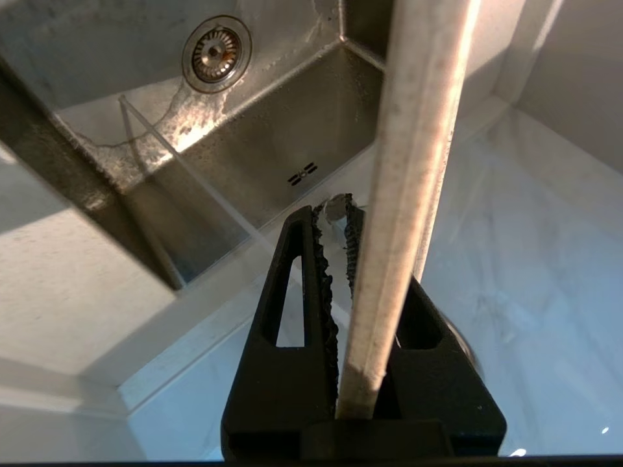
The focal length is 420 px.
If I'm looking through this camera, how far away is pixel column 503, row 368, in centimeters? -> 56.1cm
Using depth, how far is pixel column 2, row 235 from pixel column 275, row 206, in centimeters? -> 36.3cm
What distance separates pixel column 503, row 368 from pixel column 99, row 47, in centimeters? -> 63.8cm
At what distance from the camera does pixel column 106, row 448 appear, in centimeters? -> 49.5cm
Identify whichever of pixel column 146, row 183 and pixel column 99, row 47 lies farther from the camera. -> pixel column 146, row 183
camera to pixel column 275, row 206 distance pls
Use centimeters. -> 62.2cm
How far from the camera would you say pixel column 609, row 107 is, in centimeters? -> 69.0cm
